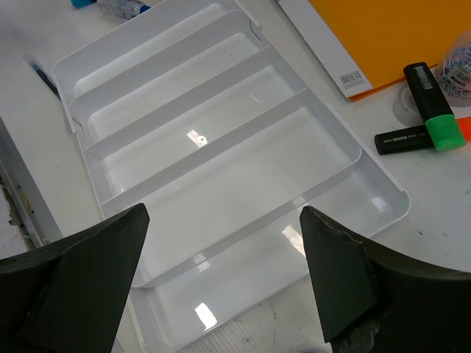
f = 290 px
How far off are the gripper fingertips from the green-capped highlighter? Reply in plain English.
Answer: The distance separating the green-capped highlighter from the fingertips is 26.3 cm.
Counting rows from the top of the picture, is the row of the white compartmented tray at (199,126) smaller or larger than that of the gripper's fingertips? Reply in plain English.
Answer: The row number is smaller for the white compartmented tray at (199,126).
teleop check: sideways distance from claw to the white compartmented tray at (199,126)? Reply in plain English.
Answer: Measured left/right from the fingertips, the white compartmented tray sits 4.1 cm left.
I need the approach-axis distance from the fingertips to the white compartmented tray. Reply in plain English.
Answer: The white compartmented tray lies ahead of the gripper tips, along the gripper axis, by 20.1 cm.
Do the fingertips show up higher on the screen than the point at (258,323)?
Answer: Yes.
